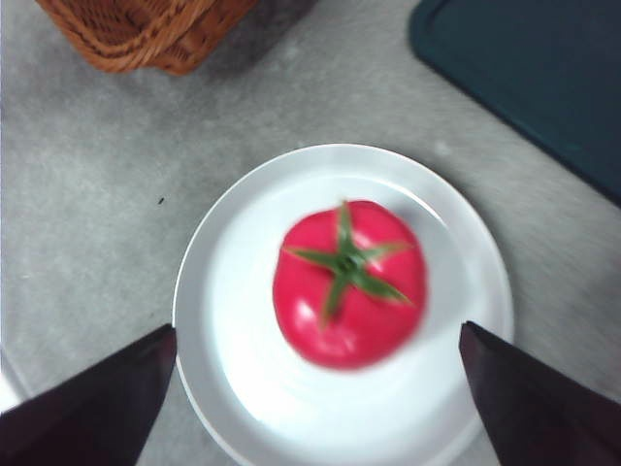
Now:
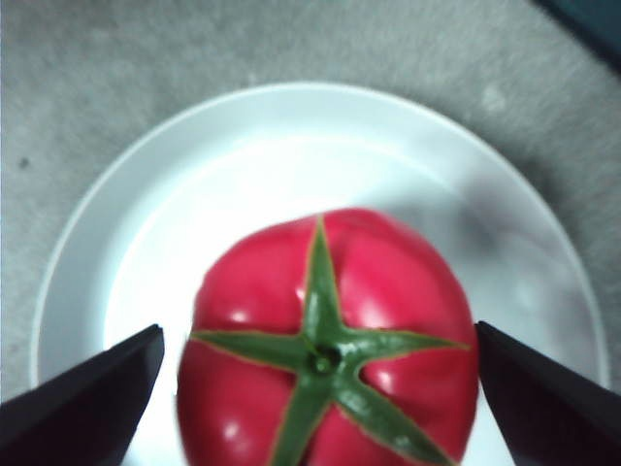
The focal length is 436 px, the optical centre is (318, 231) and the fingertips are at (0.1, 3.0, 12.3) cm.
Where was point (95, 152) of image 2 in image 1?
[206, 192]
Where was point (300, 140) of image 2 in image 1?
[329, 176]
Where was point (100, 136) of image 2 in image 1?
[209, 182]
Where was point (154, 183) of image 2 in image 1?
[245, 205]
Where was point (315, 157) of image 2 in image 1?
[339, 185]
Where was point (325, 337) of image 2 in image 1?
[347, 254]
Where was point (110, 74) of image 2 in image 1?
[215, 146]
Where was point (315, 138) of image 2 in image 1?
[338, 174]
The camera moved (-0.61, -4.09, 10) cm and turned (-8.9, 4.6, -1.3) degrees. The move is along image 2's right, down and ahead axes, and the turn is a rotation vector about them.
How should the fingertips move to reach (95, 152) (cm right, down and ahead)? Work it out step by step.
In image 1: (206, 192)
Lens distortion: small
Corrected for the turn = (206, 192) rotated by (8.9, -4.6, 1.3) degrees = (166, 117)
Parallax in x = 166 - 95 = 71 px
Pixels from centre = 166 - 318 = -152 px
Depth = (focal length × move right - pixels from centre × move ahead) / parallax = (436 × (-0.61) - (-152) × 10) / 71 = (-265.96 - (-1520)) / 71 = 1254.04 / 71 = 17.7 cm
Right of the camera = (x - centre x) × depth / focal length = (95 - 318) × 17.7 / 436 = -9.1 cm
Down from the camera = (y - centre y) × depth / focal length = (152 - 231) × 17.7 / 436 = -3.2 cm
Offset = (right, down, depth) - fingertips = (-9.1, -3.2, 17.7) - (0.1, 3.0, 12.3) = (-9.2, -6.2, 5.4) cm
If I closed now, would that point be between the fingertips? no
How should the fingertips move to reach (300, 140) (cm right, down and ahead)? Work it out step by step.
In image 1: (329, 176)
Lens distortion: small
Corrected for the turn = (329, 176) rotated by (8.9, -4.6, 1.3) degrees = (296, 105)
Parallax in y = 105 - 140 = -35 px
Pixels from centre = 105 - 231 = -126 px
Depth = (focal length × move down - pixels from centre × move ahead) / parallax = (436 × (-4.09) - (-126) × 10) / (-35) = (-1783.24 - (-1260)) / (-35) = -523.24 / (-35) = 14.9 cm
Right of the camera = (x - centre x) × depth / focal length = (300 - 318) × 14.9 / 436 = -0.6 cm
Down from the camera = (y - centre y) × depth / focal length = (140 - 231) × 14.9 / 436 = -3.1 cm
Offset = (right, down, depth) - fingertips = (-0.6, -3.1, 14.9) - (0.1, 3.0, 12.3) = (-0.7, -6.1, 2.6) cm
If I closed now, would that point be between the fingertips? no
